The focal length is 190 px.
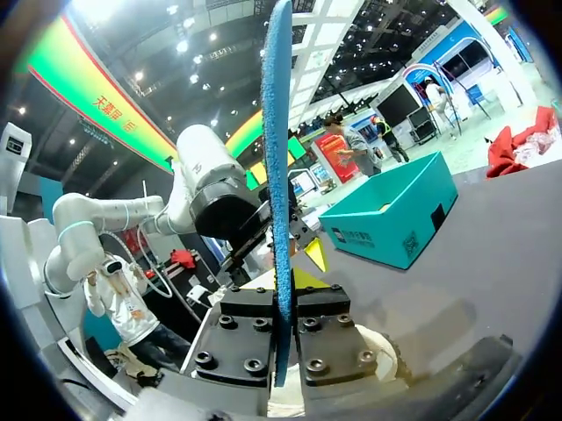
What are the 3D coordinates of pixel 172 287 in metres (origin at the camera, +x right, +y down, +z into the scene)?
(-1.182, 0.907, 1.583)

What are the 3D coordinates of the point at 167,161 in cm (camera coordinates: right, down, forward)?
(-458.1, -160.2, 621.4)

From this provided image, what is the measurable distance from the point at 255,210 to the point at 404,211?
0.277m

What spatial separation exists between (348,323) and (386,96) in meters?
7.931

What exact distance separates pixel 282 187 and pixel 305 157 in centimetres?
839.2

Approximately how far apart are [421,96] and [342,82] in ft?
14.718

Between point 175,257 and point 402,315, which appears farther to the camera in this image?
point 175,257

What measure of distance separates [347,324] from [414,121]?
20.358 ft

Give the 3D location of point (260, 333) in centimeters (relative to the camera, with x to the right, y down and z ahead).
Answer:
(-0.9, 5.4, 6.2)

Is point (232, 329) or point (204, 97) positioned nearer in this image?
point (232, 329)

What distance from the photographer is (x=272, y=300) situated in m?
0.079

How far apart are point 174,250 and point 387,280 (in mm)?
2511

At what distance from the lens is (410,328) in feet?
0.571

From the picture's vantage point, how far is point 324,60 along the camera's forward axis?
233.10 inches

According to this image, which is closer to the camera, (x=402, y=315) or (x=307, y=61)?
(x=402, y=315)

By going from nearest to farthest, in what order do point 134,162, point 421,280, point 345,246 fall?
point 421,280 → point 345,246 → point 134,162

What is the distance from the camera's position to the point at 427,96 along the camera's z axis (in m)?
3.840

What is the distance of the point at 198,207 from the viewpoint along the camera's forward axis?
190 mm

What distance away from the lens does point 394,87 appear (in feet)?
16.486

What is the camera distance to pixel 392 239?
1.004 ft

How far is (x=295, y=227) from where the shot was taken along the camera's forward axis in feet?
0.723

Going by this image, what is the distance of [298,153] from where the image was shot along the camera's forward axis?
818.2cm

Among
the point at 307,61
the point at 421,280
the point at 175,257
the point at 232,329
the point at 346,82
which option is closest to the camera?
the point at 232,329
